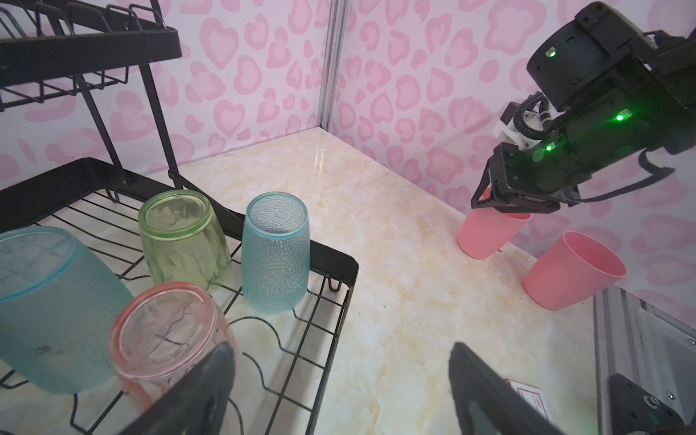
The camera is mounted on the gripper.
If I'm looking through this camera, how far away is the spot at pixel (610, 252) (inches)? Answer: Roughly 14.0 inches
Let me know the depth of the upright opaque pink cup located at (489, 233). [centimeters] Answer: Roughly 39.9 centimeters
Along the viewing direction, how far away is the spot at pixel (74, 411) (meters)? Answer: Roughly 0.199 meters
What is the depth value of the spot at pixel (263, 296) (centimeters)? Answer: Roughly 25.4 centimeters
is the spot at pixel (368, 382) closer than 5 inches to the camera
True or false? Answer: False
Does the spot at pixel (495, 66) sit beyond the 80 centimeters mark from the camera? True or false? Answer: False
